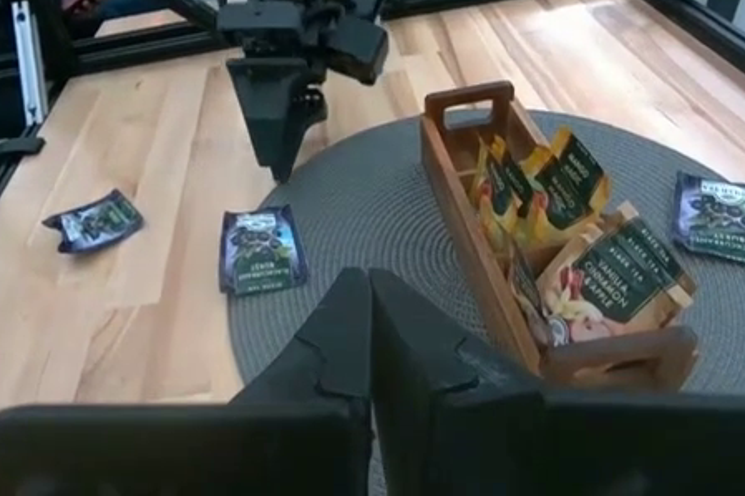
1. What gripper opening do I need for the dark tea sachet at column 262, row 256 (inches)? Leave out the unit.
2.4
